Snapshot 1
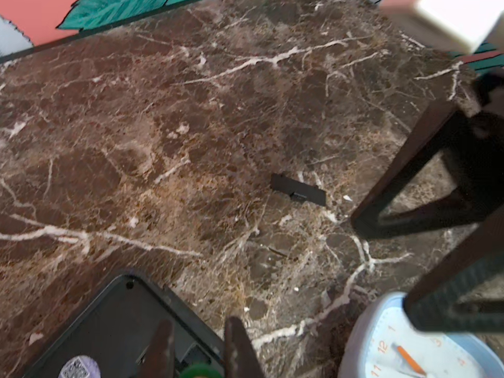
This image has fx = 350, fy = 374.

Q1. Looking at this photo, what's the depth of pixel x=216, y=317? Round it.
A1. 0.28 meters

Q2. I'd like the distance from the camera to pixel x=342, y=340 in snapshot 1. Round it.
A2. 0.30 meters

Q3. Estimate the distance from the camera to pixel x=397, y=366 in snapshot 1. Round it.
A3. 0.27 meters

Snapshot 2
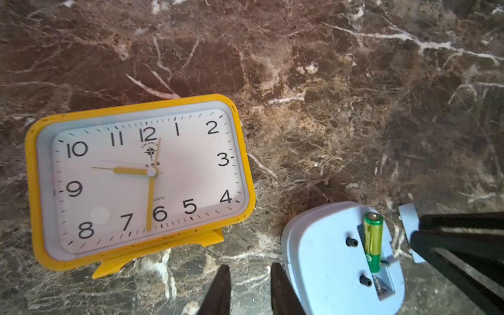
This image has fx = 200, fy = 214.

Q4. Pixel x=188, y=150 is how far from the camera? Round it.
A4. 0.16 meters

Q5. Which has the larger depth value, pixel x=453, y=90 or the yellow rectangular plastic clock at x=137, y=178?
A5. pixel x=453, y=90

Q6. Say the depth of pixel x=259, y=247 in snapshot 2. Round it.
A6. 0.19 meters

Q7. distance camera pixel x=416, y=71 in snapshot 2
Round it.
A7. 0.27 meters

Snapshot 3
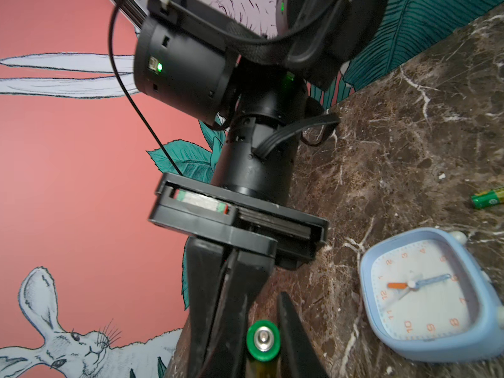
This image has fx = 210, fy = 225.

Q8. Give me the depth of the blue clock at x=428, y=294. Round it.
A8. 0.17 meters

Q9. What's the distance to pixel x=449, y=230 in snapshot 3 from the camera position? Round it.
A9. 0.22 meters

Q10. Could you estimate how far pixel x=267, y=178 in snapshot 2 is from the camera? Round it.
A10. 0.20 meters

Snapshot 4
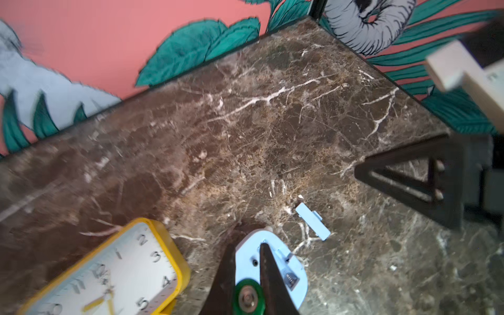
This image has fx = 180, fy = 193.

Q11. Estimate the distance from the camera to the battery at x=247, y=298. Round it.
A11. 0.07 meters

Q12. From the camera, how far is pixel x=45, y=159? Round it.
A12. 0.28 meters

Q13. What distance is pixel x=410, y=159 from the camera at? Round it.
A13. 0.15 meters

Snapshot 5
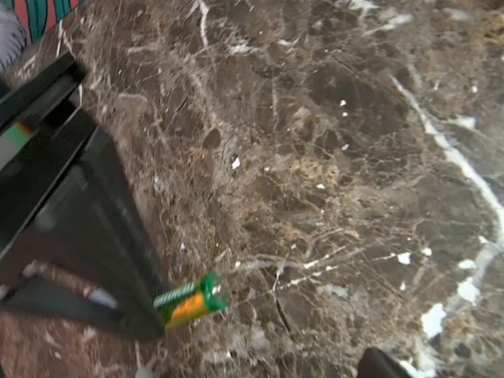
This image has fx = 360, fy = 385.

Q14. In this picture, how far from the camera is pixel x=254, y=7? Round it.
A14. 0.31 meters

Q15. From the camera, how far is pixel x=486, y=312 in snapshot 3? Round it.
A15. 0.14 meters

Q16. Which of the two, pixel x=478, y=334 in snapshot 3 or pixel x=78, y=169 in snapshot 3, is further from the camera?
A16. pixel x=78, y=169 in snapshot 3

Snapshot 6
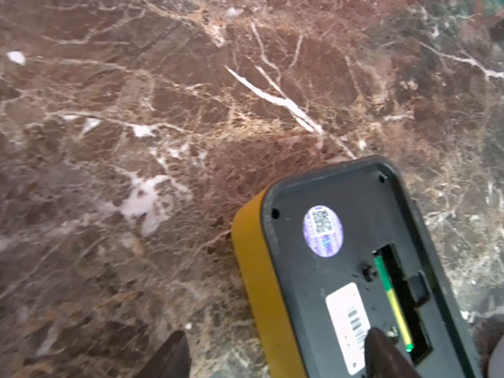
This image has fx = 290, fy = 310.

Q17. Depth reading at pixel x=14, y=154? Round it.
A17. 0.13 meters

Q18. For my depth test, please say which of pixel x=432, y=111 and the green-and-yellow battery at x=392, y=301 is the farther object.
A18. pixel x=432, y=111

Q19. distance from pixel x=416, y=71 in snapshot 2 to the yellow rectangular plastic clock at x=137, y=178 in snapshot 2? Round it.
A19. 0.35 meters

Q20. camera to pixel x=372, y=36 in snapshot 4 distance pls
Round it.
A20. 0.48 meters

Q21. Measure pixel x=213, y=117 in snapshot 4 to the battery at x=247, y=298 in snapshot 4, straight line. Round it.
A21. 0.30 meters

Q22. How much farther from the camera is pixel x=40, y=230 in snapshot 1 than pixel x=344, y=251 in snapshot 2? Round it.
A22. 0.10 meters

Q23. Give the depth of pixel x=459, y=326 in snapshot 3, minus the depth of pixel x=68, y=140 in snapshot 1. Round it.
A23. -0.16 meters

